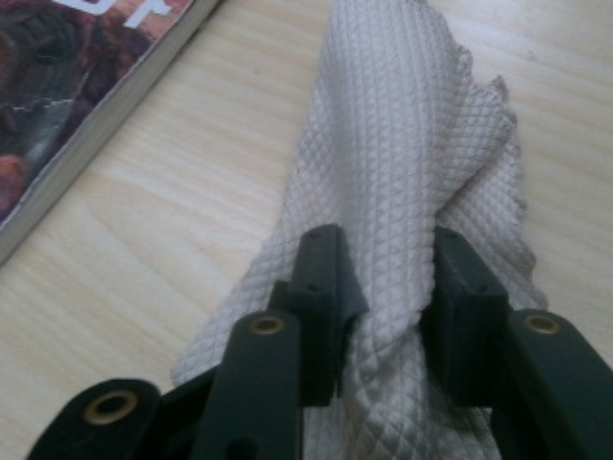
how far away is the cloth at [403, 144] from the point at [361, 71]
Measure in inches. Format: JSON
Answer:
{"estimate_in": 1.2}
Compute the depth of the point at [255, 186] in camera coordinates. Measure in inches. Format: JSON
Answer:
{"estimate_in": 5.4}
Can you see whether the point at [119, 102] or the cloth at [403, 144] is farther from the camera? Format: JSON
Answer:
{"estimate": "point at [119, 102]"}
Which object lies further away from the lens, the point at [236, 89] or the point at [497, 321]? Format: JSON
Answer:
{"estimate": "point at [236, 89]"}
